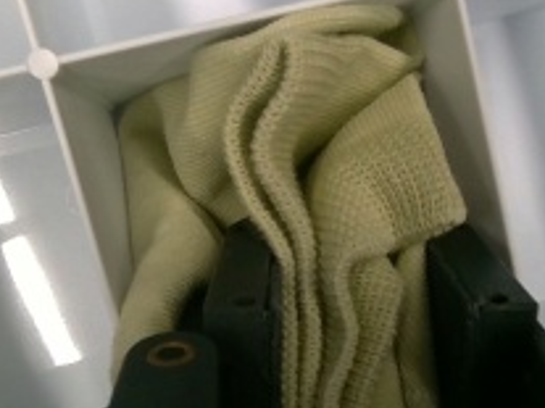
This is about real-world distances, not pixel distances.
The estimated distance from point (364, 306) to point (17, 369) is 10.1cm.
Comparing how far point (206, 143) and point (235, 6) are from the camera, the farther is point (235, 6).
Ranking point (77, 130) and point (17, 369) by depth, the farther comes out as point (17, 369).
